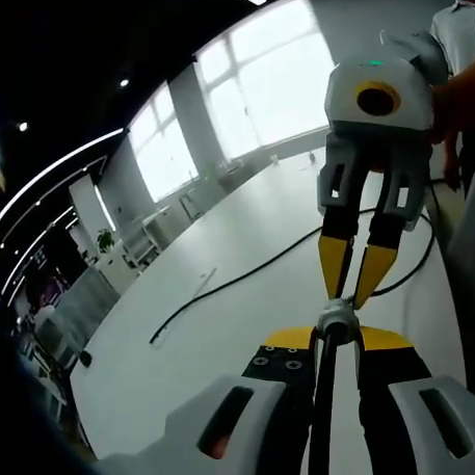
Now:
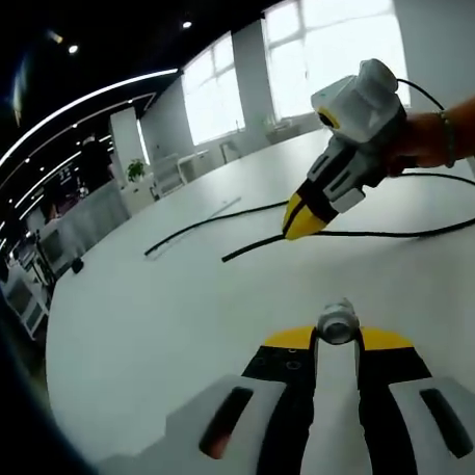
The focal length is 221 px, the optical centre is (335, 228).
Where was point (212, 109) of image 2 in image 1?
[164, 163]
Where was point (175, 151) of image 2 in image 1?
[138, 212]
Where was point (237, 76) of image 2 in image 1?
[180, 125]
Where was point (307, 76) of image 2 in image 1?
[247, 112]
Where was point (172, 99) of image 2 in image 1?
[123, 159]
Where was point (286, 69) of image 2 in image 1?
[226, 109]
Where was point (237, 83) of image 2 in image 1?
[182, 132]
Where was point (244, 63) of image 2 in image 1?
[185, 111]
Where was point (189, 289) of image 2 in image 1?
[205, 370]
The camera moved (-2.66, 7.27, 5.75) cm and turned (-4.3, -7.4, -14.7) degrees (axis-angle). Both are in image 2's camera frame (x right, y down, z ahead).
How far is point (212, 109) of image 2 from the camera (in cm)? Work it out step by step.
Same point in image 1: (164, 163)
Lens distortion: too large to triangulate
Depth by eye ≈ 333.0 cm
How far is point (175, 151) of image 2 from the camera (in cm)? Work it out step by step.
Same point in image 1: (138, 212)
Lens distortion: too large to triangulate
Depth by eye ≈ 432.0 cm
